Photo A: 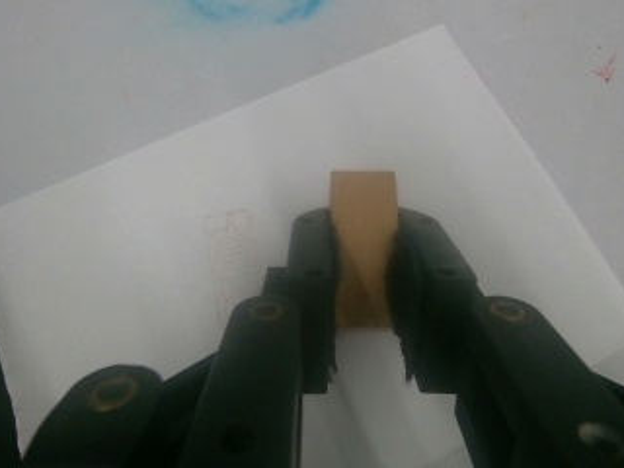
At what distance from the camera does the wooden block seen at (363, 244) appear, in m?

roughly 0.095 m

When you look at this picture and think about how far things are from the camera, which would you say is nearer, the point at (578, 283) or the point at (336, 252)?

the point at (336, 252)

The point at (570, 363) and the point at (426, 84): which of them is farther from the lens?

the point at (426, 84)

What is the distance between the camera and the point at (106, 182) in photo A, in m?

roughly 0.120 m

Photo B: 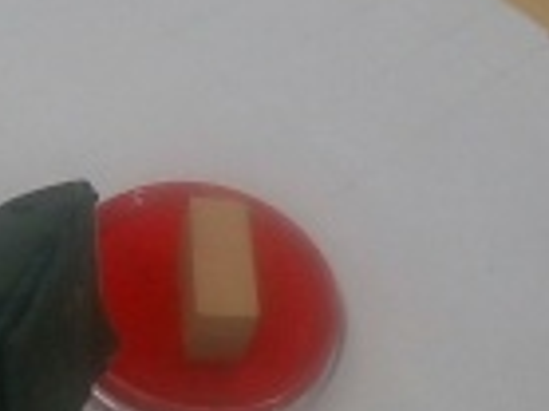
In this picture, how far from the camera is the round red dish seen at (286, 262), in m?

roughly 0.240 m

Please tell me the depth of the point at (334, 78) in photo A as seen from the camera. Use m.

roughly 0.130 m

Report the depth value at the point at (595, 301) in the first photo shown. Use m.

roughly 0.114 m

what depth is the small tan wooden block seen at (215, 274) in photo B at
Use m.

roughly 0.205 m

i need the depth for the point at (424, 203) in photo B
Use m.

roughly 0.290 m

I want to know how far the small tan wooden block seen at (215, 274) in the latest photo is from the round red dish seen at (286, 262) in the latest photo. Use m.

roughly 0.039 m

